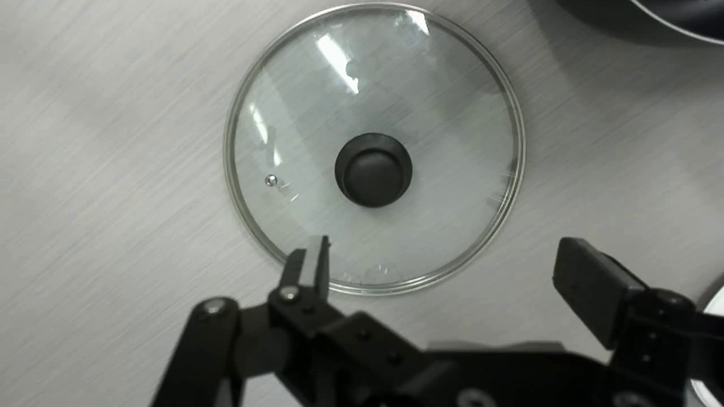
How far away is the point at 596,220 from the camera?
0.355m

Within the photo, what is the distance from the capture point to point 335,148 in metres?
0.353

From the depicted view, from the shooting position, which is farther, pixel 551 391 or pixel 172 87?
pixel 172 87

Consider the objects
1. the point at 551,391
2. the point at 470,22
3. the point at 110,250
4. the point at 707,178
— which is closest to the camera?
the point at 551,391

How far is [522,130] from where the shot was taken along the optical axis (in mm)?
327

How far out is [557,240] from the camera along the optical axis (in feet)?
1.193

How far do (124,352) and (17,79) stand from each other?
282 millimetres

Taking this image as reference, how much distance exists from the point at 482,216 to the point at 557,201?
6.3cm

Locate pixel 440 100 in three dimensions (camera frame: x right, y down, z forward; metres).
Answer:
(0.062, -0.083, 0.331)

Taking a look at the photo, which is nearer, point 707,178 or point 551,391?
point 551,391

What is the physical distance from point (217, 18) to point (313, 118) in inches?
4.16

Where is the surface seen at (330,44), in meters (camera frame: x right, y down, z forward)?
(-0.025, -0.126, 0.326)

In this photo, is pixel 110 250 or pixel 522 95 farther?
pixel 110 250

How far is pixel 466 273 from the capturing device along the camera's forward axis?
379 mm

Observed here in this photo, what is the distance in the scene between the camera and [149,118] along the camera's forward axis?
35.3 cm

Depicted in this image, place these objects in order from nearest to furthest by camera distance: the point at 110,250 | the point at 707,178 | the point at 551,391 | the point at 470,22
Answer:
the point at 551,391 → the point at 470,22 → the point at 707,178 → the point at 110,250

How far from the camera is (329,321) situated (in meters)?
0.102

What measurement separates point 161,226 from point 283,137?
0.147 metres

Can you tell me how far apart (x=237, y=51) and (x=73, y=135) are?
0.167 metres

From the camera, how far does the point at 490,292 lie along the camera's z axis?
0.384 m

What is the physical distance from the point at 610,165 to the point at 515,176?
7.8cm

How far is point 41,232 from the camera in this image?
15.57 inches

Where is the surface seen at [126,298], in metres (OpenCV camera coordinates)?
(-0.237, 0.095, 0.418)
